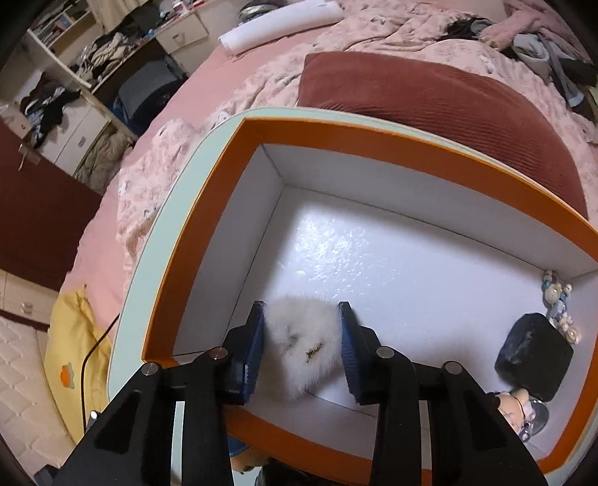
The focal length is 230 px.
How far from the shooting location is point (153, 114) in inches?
43.72

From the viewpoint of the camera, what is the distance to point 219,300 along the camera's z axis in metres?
0.117

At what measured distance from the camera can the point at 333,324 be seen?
0.113 meters

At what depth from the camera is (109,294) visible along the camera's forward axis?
400 mm

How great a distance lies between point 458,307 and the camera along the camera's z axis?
104 millimetres

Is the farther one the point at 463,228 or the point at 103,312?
the point at 103,312

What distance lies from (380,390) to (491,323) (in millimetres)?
90

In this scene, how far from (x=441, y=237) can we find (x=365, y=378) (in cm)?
9.3

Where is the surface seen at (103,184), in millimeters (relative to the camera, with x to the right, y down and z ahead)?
(-1355, -425, 1165)

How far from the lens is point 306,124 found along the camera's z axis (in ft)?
0.312

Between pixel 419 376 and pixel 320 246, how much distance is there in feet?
0.285

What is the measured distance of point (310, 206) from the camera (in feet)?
0.463

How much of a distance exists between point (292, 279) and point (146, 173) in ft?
1.343

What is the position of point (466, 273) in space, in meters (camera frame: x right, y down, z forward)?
(0.095, 0.016, 0.108)

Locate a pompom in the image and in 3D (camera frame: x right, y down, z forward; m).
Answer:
(300, 344), at (0.001, 0.051, 0.110)

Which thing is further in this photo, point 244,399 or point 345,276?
point 345,276

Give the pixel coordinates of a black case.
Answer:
[533,355]

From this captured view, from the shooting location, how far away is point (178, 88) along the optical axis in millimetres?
1058

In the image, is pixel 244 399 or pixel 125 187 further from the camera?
pixel 125 187
